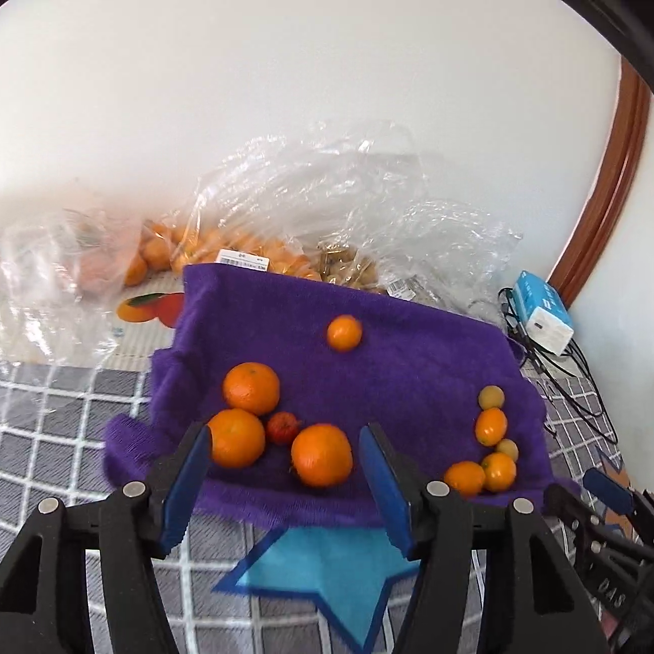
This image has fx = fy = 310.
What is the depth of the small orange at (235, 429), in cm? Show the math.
Physical size ≈ 3.7 cm
Edge pixels: (233, 408), (241, 466)
Apparent size = √((241 - 233)² + (466 - 408)²) = 59 px
Depth = focal length × physical size / apparent size = 310 × 3.7 / 59 = 19.4 cm
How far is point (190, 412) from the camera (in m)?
0.201
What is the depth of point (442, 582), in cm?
4.3
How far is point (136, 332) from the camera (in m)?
0.268
